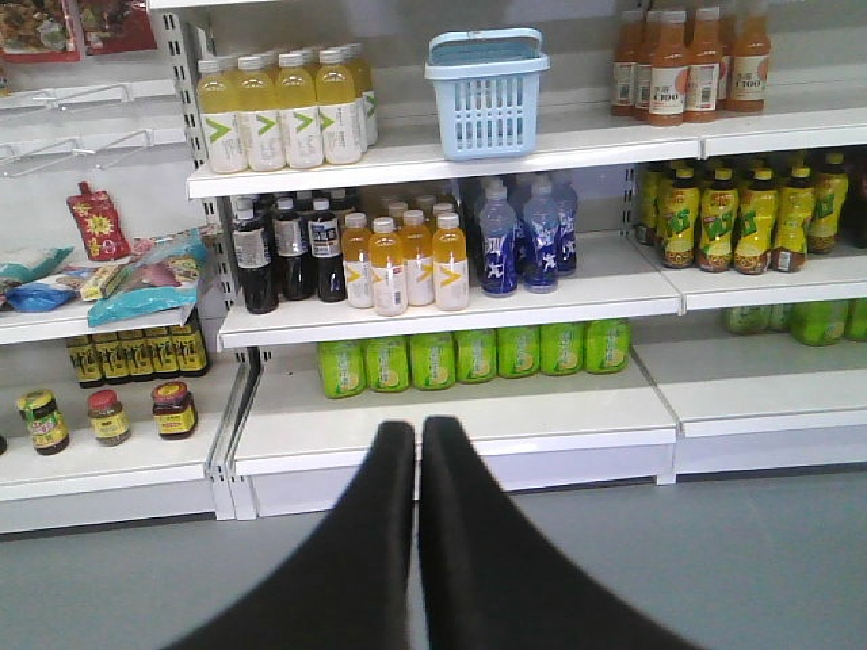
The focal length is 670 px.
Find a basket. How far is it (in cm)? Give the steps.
Pixel: (484, 100)
Edge pixels: (435, 97), (539, 91)
Size in the image = sqrt((539 - 435)**2 + (97 - 91)**2) = 104 px
Real size ~ 16.7 cm
Depth = focal length * real size / size in the image = 670 * 16.7 / 104 = 107.6 cm
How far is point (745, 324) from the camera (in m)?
1.611
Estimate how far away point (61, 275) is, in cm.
138.9
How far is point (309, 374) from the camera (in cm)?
160.1
